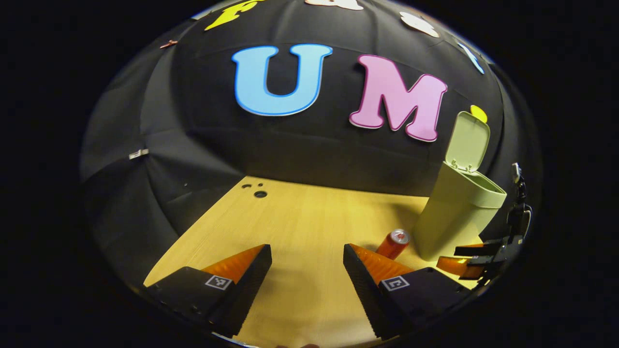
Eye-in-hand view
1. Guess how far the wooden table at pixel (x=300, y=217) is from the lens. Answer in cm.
about 51.4 cm
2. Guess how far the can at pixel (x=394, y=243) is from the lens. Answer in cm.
about 28.5 cm
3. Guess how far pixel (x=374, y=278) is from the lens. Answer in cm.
about 8.2 cm
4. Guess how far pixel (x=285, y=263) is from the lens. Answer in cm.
about 33.2 cm
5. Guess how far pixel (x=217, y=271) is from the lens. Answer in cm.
about 8.0 cm
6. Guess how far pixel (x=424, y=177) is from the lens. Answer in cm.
about 56.5 cm
